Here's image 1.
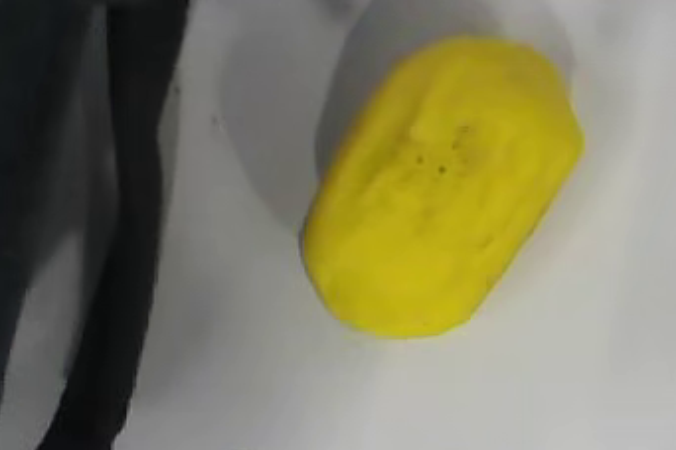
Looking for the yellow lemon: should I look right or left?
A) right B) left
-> A) right
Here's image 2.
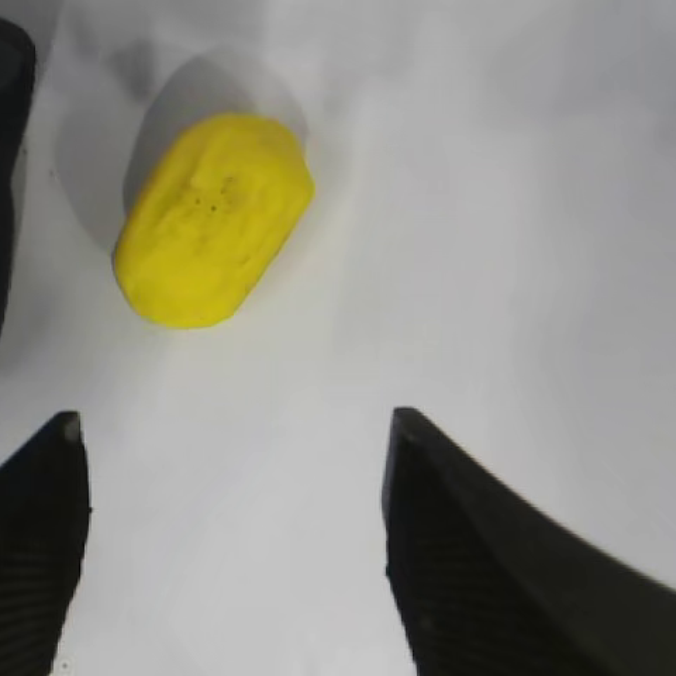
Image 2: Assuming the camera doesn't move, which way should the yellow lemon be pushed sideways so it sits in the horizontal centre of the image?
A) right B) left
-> A) right
